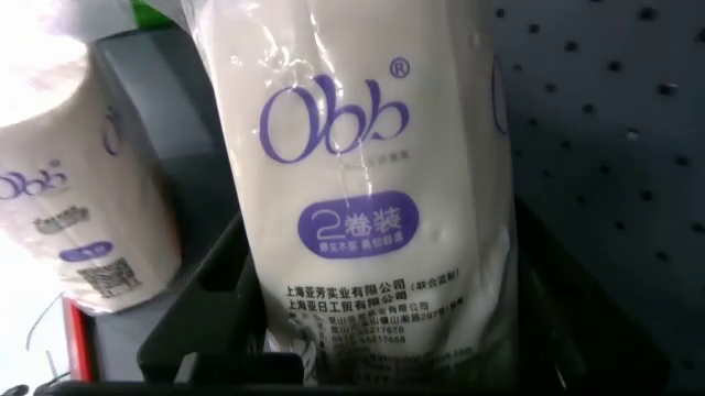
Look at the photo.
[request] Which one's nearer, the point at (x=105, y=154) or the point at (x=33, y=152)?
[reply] The point at (x=33, y=152)
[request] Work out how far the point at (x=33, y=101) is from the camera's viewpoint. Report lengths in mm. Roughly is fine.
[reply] 156 mm
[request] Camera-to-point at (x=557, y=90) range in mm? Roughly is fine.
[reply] 217 mm
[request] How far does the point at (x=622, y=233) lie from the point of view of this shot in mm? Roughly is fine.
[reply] 215 mm
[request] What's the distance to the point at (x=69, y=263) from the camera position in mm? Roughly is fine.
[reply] 205 mm
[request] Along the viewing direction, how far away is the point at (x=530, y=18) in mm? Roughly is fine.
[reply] 215 mm
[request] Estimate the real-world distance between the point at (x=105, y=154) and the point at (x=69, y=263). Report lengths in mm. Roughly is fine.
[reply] 70 mm
